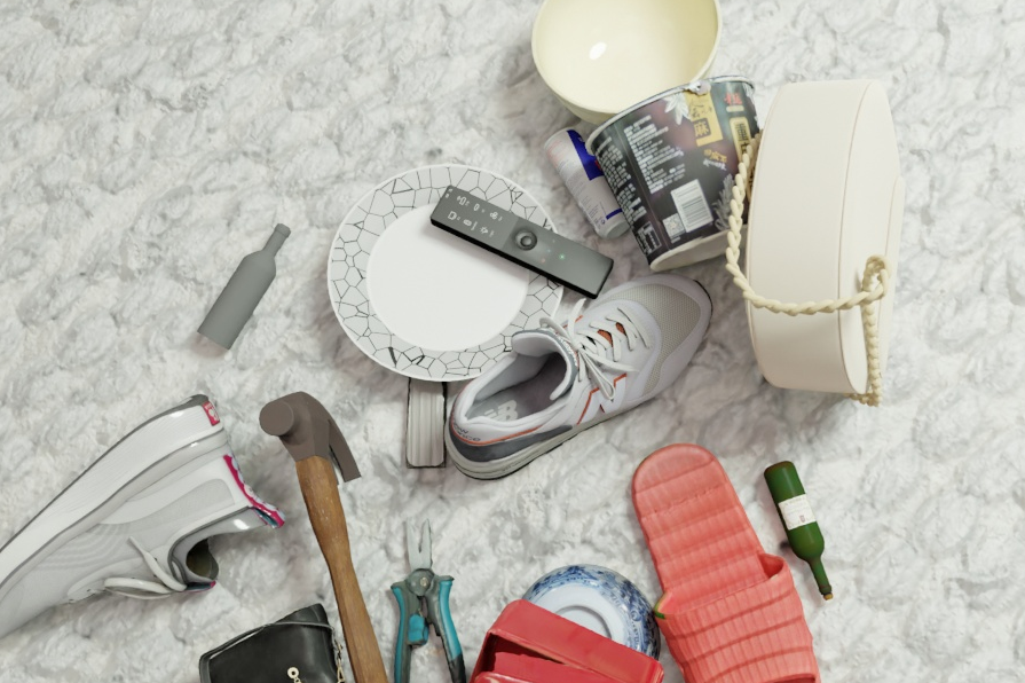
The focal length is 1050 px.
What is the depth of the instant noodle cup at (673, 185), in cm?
80.3
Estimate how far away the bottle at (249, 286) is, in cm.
87.4
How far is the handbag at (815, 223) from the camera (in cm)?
73.3
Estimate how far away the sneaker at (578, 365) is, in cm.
77.8
